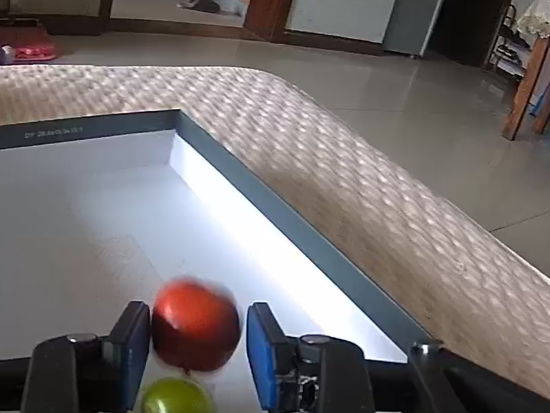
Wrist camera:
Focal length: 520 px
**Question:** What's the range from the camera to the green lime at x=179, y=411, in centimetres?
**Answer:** The distance between the lens and the green lime at x=179, y=411 is 17.6 cm.

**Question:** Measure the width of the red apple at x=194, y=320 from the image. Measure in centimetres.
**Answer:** Measured across, the red apple at x=194, y=320 comes to 2.6 cm.

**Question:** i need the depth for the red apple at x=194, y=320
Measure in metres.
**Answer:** The distance between the lens and the red apple at x=194, y=320 is 0.145 m.

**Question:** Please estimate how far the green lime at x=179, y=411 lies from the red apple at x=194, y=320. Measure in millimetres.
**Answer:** The red apple at x=194, y=320 lies at a distance from the green lime at x=179, y=411 of about 53 mm.

